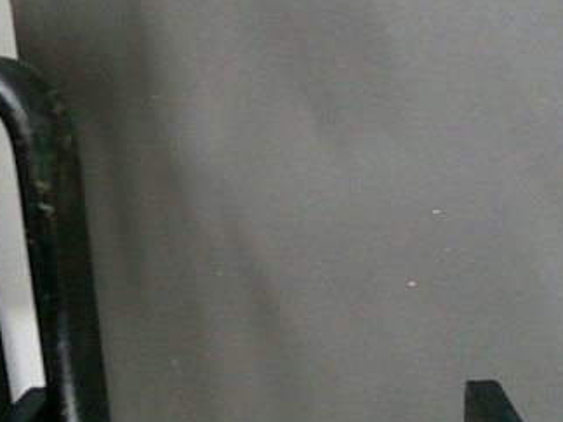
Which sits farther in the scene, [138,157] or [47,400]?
[138,157]

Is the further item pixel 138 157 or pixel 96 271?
pixel 96 271

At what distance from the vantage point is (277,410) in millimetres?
308

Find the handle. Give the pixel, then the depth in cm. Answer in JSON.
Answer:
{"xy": [47, 322], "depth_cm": 14.0}

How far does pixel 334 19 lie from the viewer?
0.847ft

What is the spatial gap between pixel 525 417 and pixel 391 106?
139 millimetres

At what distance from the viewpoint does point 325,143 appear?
27.1 cm

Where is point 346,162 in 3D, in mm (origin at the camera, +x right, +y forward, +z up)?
(27, 271, 20)

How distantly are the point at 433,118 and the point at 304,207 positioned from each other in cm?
6.4

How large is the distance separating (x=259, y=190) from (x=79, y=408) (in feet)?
0.50

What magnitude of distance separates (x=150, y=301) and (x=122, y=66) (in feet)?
0.35

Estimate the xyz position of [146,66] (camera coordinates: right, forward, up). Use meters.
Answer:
(-0.057, 0.285, 0.061)

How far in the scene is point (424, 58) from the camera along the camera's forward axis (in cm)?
25.2

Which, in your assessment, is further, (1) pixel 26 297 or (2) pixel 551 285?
(2) pixel 551 285

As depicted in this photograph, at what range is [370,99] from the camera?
0.26 meters

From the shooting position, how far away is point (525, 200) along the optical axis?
254mm

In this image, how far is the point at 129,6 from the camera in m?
0.28

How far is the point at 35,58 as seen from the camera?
29.9cm
